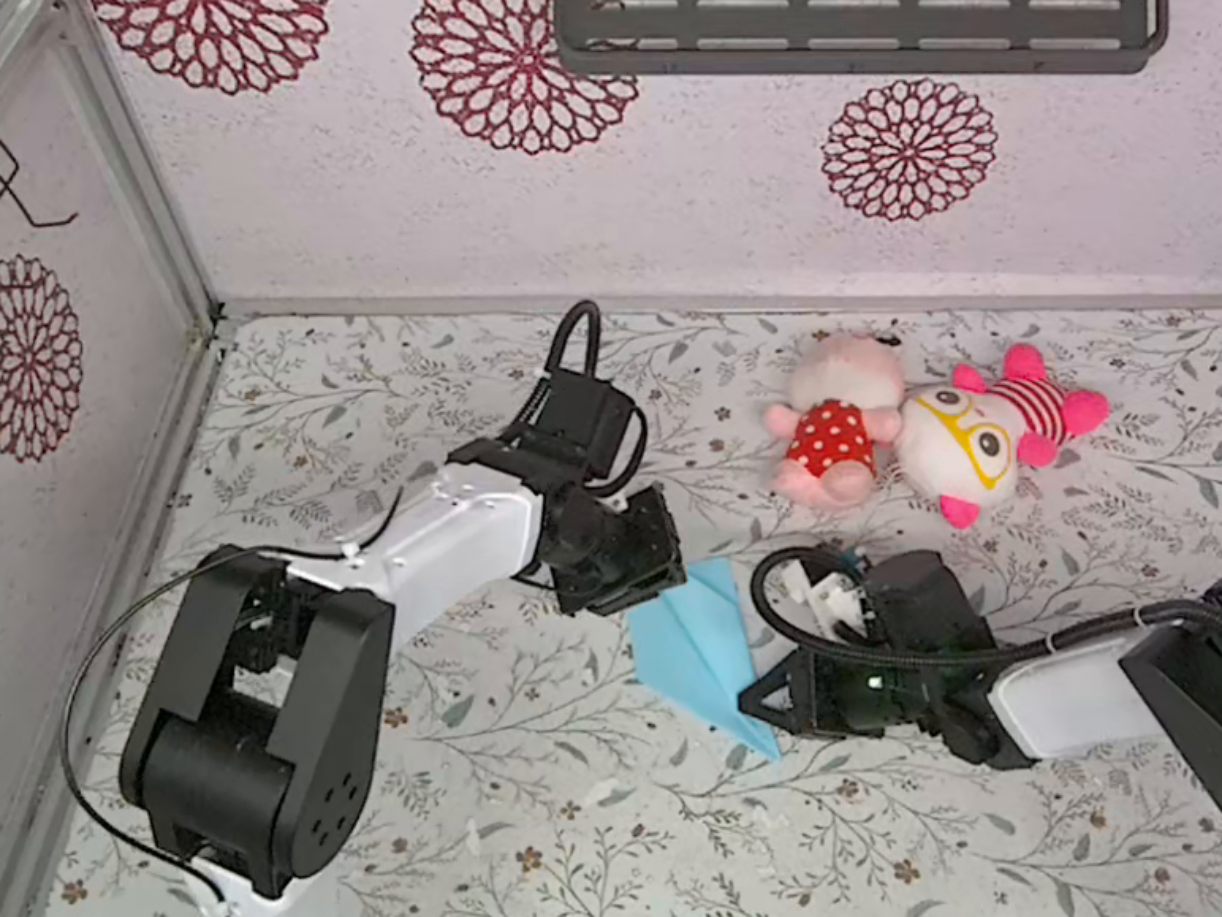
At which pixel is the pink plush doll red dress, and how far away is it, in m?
(846, 391), 1.082 m
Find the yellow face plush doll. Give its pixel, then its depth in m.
(963, 439), 1.026 m
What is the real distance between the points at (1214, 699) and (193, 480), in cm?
91.9
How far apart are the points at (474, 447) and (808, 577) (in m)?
0.312
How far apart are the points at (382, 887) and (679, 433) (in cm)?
47.7
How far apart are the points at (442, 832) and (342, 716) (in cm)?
42.8
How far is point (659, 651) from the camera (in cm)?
97.4
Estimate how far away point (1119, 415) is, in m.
1.155
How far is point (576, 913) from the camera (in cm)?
85.0
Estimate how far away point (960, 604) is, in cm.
80.3
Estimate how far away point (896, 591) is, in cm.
80.3
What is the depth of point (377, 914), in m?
0.850
